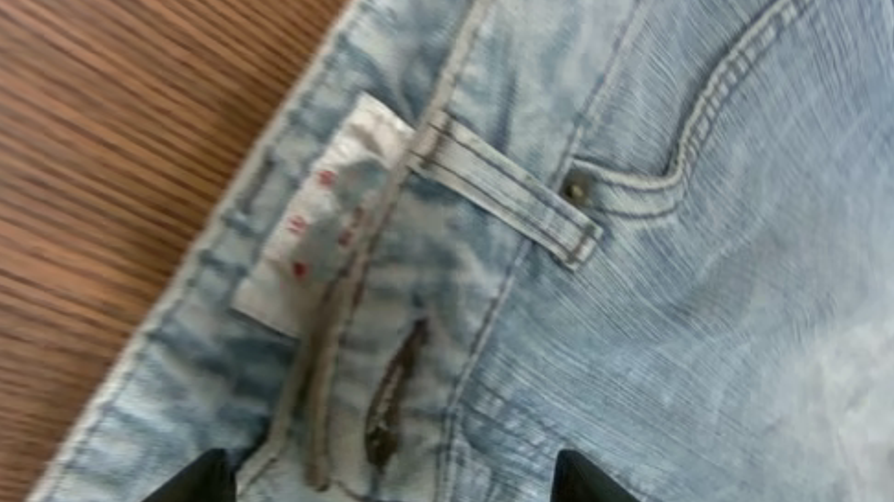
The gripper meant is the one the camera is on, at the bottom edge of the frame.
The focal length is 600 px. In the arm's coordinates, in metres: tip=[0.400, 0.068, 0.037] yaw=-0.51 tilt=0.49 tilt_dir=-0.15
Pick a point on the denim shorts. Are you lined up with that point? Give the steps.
Denim shorts: at (591, 232)
Where the gripper would land: (301, 361)
Offset right in the image ≈ 0.079 m
Offset up in the image ≈ 0.024 m
Image right, in the arm's axes = (cos(yaw), sin(yaw)) = (cos(-0.51), sin(-0.51)) = (0.873, -0.488)
Image up, in the arm's axes = (-sin(yaw), cos(yaw)) = (0.488, 0.873)
Move = offset right · image right + offset up · image up = 0.079 · (0.873, -0.488) + 0.024 · (0.488, 0.873) = (0.081, -0.018) m
Goal = tip + move = (0.400, 0.068) + (0.081, -0.018) = (0.481, 0.050) m
Distance to move = √(0.081² + (-0.018)²) = 0.083 m
Lined up (within 0.02 m)? 0.083 ≥ 0.02, so no
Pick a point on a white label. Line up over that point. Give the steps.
White label: at (297, 267)
Where the gripper would land: (301, 361)
Offset right in the image ≈ -0.001 m
Offset up in the image ≈ 0.022 m
Image right, in the arm's axes = (cos(yaw), sin(yaw)) = (cos(-0.51), sin(-0.51)) = (0.873, -0.488)
Image up, in the arm's axes = (-sin(yaw), cos(yaw)) = (0.488, 0.873)
Move = offset right · image right + offset up · image up = -0.001 · (0.873, -0.488) + 0.022 · (0.488, 0.873) = (0.010, 0.020) m
Goal = tip + move = (0.400, 0.068) + (0.010, 0.020) = (0.410, 0.088) m
Distance to move = √(0.010² + 0.020²) = 0.022 m
Lined up before moving (within 0.02 m)? 0.022 ≥ 0.02, so no
